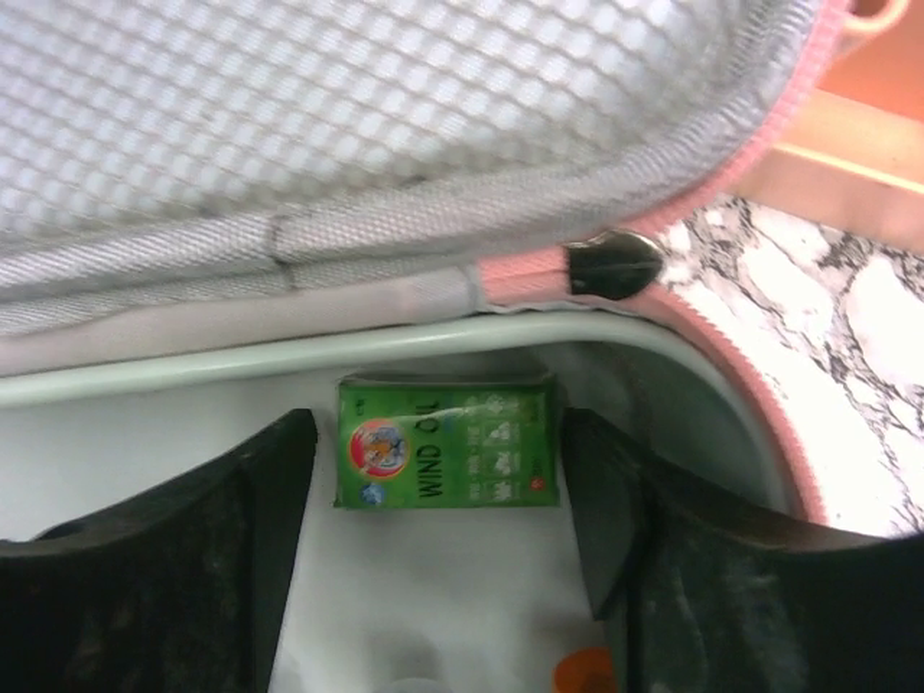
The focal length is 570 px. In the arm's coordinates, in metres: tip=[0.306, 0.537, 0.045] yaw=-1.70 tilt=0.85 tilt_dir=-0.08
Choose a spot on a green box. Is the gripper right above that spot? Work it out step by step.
Green box: at (451, 443)
Spot straight below the gripper: (438, 418)
Gap right in the picture ~ 0.004 m
Gap up in the picture ~ -0.003 m
Picture right, in the arm's axes = (cos(yaw), sin(yaw)) = (cos(-1.70), sin(-1.70)) = (-0.129, -0.992)
Picture up, in the arm's axes = (-sin(yaw), cos(yaw)) = (0.992, -0.129)
Move = gap right * picture right + gap up * picture up = 0.004 * (-0.129, -0.992) + (-0.003) * (0.992, -0.129) = (-0.003, -0.004) m
Goal = tip + move = (0.306, 0.537) + (-0.003, -0.004) = (0.303, 0.533) m
Distance to move = sqrt((-0.003)**2 + (-0.004)**2) = 0.005 m
Lined up (within 0.02 m)? 0.005 < 0.02, so yes
